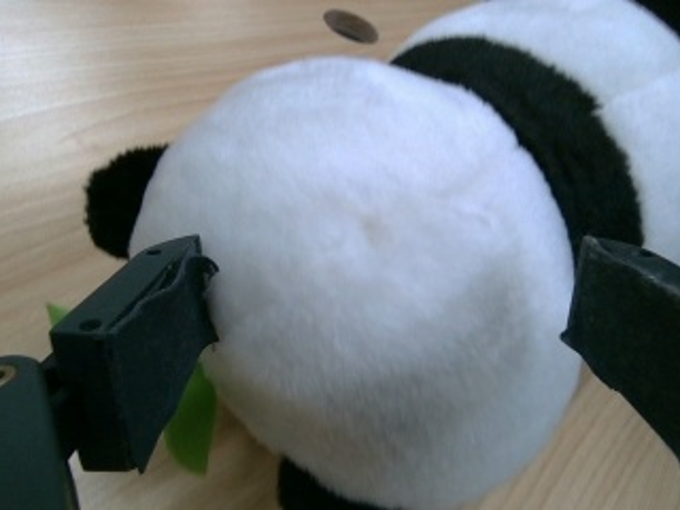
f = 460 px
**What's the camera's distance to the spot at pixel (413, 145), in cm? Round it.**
It's about 12 cm away.

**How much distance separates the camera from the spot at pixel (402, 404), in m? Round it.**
It's roughly 0.11 m from the lens.

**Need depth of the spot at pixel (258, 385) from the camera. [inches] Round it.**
Somewhere near 5 in.

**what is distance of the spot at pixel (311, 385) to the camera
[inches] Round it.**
It's about 4 in away.

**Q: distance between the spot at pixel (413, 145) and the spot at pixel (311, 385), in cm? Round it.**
Roughly 6 cm in a straight line.

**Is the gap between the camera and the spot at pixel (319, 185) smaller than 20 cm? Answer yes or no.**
Yes.

